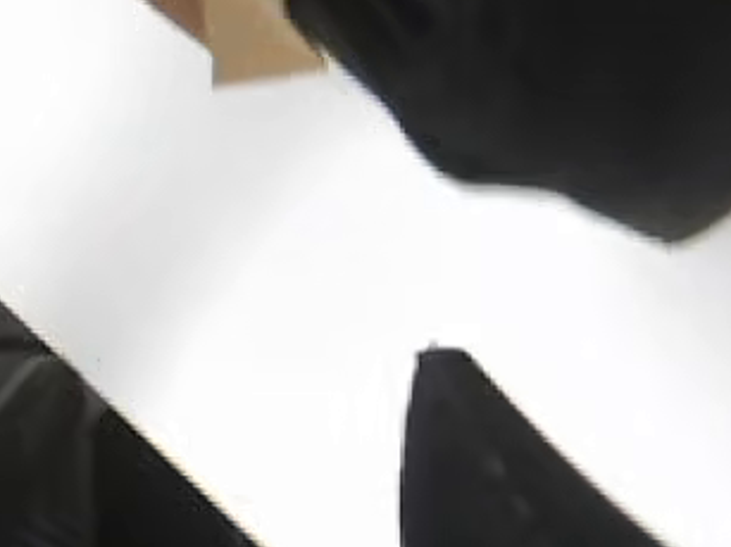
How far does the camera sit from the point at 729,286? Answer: The range from the camera to the point at 729,286 is 0.310 metres.
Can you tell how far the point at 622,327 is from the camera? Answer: By my estimate, the point at 622,327 is 0.324 metres from the camera.
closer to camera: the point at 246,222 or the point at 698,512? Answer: Of the point at 246,222 and the point at 698,512, nearest the camera position is the point at 698,512.
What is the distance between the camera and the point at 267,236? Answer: From where the picture was taken, the point at 267,236 is about 0.371 metres away.
